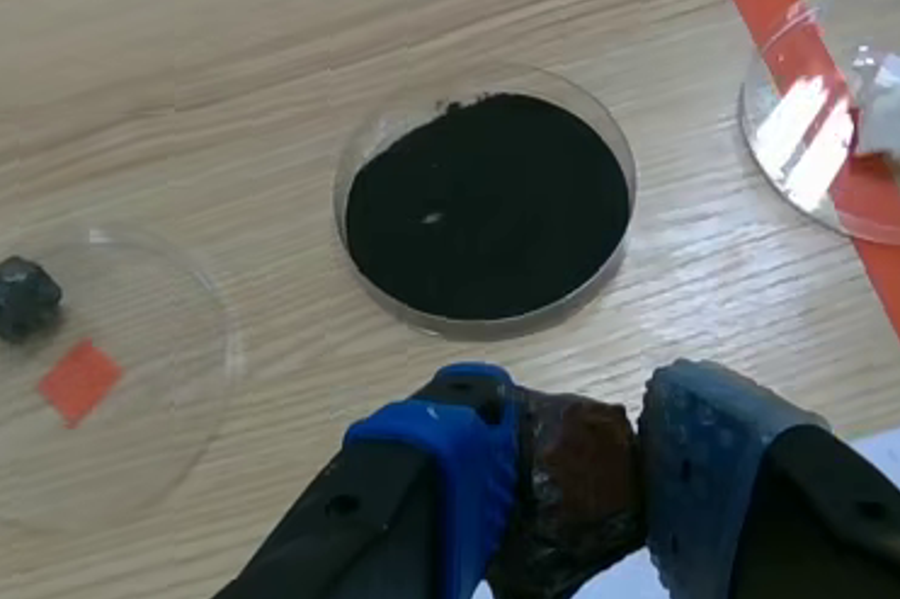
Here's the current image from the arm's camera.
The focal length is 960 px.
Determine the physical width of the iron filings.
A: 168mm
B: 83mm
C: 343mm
B

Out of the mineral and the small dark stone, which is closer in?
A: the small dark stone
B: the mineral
B

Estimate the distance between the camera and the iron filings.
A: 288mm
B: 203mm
A

